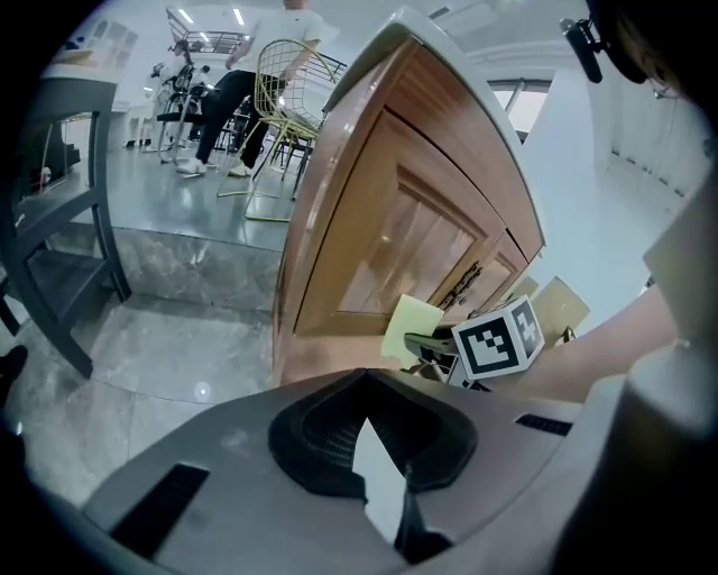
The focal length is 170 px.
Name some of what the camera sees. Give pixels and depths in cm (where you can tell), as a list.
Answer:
- wire chair (286, 90)
- cloth (410, 330): 28.4 cm

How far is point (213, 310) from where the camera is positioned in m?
0.540

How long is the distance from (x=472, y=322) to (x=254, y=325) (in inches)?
27.85

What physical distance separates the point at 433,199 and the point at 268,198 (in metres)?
1.090

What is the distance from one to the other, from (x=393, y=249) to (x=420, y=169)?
94mm

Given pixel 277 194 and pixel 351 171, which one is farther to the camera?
pixel 277 194

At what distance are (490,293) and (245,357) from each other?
79.5 centimetres

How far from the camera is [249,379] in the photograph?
0.448m

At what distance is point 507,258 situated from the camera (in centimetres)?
30.4

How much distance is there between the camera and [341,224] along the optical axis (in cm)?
15.0

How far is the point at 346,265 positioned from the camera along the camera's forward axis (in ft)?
0.613

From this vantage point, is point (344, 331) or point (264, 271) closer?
point (344, 331)

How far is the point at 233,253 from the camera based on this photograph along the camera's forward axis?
471 millimetres

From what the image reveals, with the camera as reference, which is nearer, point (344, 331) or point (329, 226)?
point (329, 226)

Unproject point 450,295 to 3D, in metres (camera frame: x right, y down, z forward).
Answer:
(0.167, 0.020, 0.302)

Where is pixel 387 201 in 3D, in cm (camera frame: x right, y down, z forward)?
(2.3, -8.1, 15.2)

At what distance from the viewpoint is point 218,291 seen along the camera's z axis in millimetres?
527

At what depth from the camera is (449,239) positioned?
0.218 m
